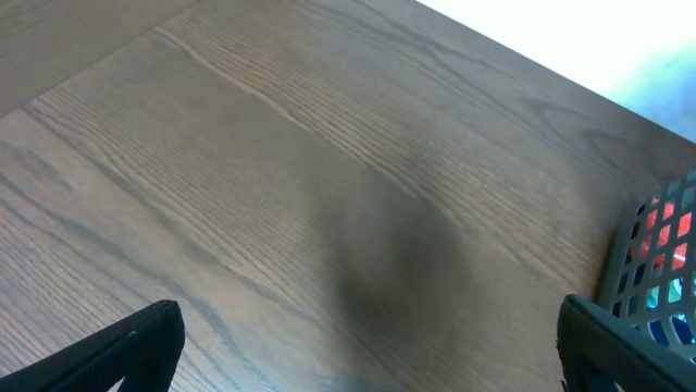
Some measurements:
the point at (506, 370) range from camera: 0.341m
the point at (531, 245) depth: 0.410m
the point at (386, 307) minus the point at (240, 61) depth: -0.137m
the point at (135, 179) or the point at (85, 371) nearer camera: The point at (85, 371)
